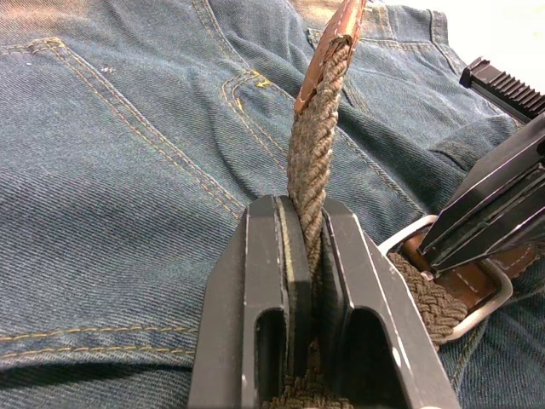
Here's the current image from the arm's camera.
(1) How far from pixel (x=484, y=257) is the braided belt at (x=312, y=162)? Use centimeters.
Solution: 8.6 centimeters
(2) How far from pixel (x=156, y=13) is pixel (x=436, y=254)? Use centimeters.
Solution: 22.7 centimeters
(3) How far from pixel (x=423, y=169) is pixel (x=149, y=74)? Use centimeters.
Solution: 15.5 centimeters
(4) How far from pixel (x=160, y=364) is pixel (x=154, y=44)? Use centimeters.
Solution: 19.2 centimeters
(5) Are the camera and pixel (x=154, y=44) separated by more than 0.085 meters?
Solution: yep
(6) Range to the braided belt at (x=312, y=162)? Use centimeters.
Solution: 7.4 centimeters
